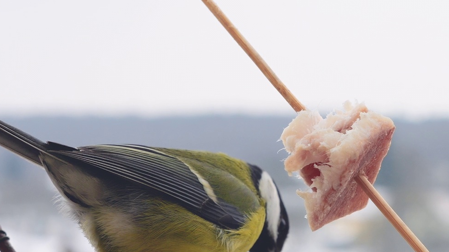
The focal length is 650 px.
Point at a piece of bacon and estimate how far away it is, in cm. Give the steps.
Location: (335, 158)
Edge pixels: (310, 226), (358, 104)
Size in pixels = sqrt((358 - 310)^2 + (226 - 104)^2) = 131 px
True size: about 4.5 cm
Depth = focal length * true size / size in pixels = 650 * 4.5 / 131 = 22.3 cm
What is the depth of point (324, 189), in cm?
22.1
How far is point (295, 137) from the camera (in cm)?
22.6
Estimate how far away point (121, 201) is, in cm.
27.7
